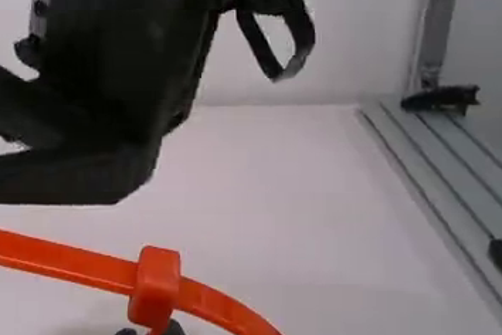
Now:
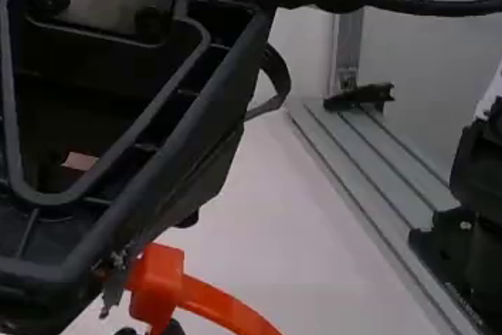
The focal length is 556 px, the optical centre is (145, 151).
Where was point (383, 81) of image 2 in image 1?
[469, 83]
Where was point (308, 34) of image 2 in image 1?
[390, 28]
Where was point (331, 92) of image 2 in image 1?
[409, 91]
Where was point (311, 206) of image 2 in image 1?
[382, 207]
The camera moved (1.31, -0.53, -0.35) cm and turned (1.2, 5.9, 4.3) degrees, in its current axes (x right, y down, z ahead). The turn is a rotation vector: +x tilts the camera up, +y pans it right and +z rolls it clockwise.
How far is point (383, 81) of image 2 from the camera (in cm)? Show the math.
In image 1: (469, 83)
Lens distortion: small
Corrected for the turn = (469, 83) rotated by (-1.2, -5.9, -4.3) degrees = (391, 77)
Parallax in x = 391 - 383 = 8 px, too small to triangulate
Depth by eye ≈ 90.3 cm
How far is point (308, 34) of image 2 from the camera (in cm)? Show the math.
In image 1: (390, 28)
Lens distortion: small
Corrected for the turn = (390, 28) rotated by (-1.2, -5.9, -4.3) degrees = (315, 29)
Parallax in x = 315 - 308 = 7 px, too small to triangulate
Depth by eye ≈ 91.6 cm
